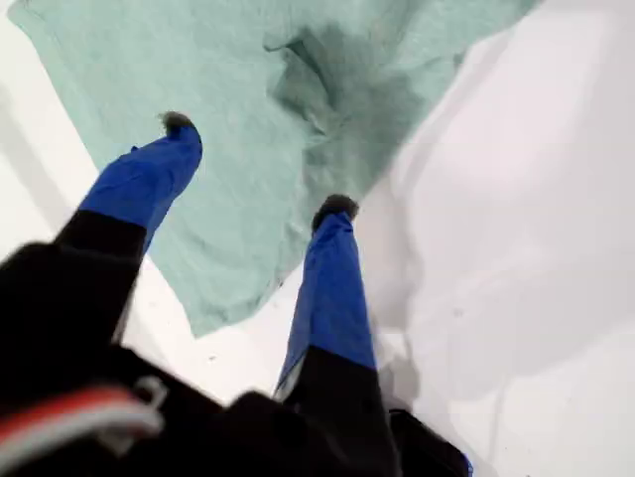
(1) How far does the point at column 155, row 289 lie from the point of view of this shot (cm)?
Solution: 39.7 centimeters or so.
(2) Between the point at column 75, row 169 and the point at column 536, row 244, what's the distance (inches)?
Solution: Looks like 12.8 inches.
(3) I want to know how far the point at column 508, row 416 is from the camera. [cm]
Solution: Estimated at 33.7 centimeters.
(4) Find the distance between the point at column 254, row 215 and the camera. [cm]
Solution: Depth: 34.7 centimeters.
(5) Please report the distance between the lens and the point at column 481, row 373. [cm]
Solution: It's about 33.3 centimeters away.
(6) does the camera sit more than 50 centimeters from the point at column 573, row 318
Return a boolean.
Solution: False
